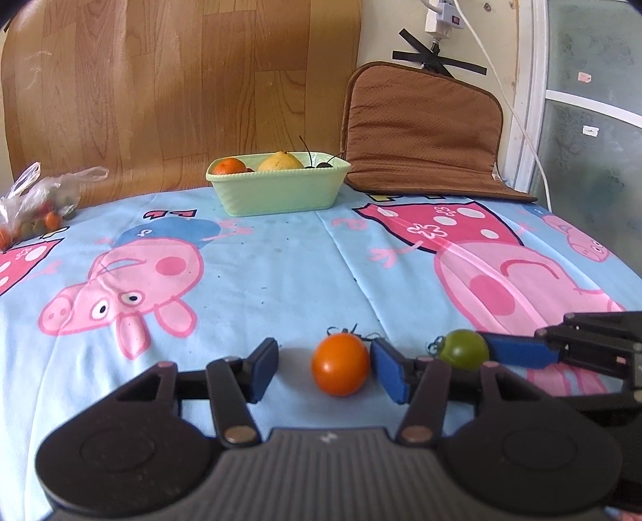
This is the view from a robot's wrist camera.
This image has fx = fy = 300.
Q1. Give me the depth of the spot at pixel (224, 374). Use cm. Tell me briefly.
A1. The distance from the camera to the spot at pixel (224, 374) is 8.9 centimeters.

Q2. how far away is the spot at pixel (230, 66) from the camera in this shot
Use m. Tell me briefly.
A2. From where the picture was taken, the spot at pixel (230, 66) is about 0.381 meters away.

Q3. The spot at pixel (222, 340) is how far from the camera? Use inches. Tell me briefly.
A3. In camera coordinates, the spot at pixel (222, 340) has a depth of 6.6 inches.

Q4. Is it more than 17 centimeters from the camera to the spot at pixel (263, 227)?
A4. yes

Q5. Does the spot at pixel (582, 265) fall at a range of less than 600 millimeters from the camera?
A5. yes

